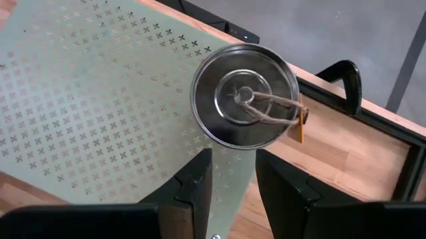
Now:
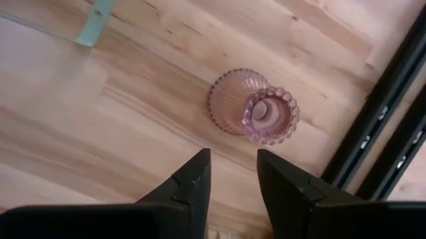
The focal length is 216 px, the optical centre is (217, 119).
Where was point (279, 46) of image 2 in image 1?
hidden
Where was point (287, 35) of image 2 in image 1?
hidden
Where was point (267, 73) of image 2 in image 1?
hidden
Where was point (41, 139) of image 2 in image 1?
out of view
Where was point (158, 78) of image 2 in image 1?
[248, 230]
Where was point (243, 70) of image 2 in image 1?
hidden
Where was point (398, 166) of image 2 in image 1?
out of view
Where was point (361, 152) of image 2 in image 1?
out of view
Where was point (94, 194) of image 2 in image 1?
out of view
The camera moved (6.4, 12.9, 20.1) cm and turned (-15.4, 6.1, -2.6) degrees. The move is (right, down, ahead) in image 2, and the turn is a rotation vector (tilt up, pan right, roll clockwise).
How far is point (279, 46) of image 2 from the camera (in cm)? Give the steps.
In image 1: hidden, so can't triangulate
Depth by eye ≈ 22.3 cm
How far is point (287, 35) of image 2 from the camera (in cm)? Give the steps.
In image 1: hidden, so can't triangulate
Depth by eye ≈ 22.1 cm
